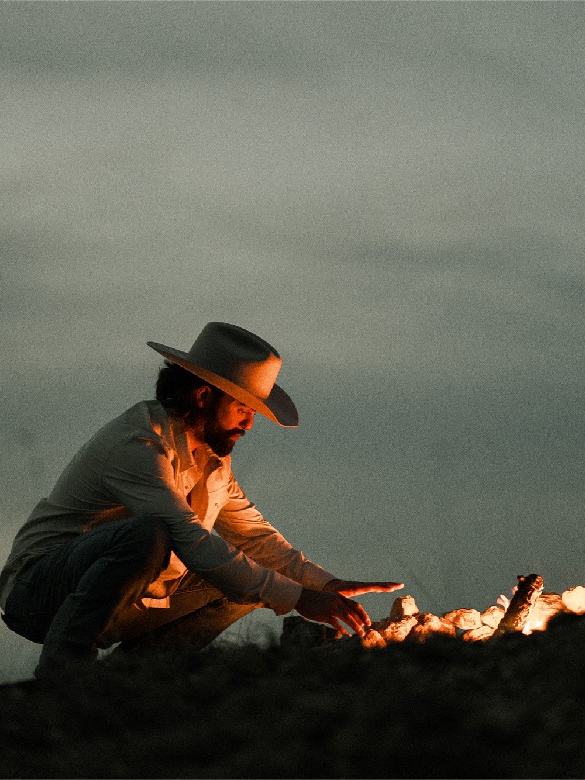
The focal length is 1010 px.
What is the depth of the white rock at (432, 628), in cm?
512.1
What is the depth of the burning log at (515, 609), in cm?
502.7
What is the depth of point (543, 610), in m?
5.01
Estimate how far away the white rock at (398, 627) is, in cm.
516.4
